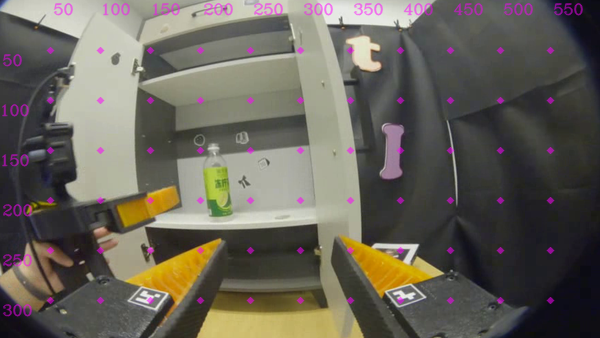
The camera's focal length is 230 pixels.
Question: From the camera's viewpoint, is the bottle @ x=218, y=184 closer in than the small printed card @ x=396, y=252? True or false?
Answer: true

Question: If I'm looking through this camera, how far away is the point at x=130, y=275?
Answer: roughly 371 mm

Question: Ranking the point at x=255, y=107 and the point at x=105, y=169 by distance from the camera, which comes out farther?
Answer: the point at x=255, y=107

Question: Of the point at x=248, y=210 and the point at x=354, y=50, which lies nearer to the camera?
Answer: the point at x=248, y=210

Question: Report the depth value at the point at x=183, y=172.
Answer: roughly 750 mm

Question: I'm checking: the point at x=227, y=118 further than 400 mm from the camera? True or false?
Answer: true

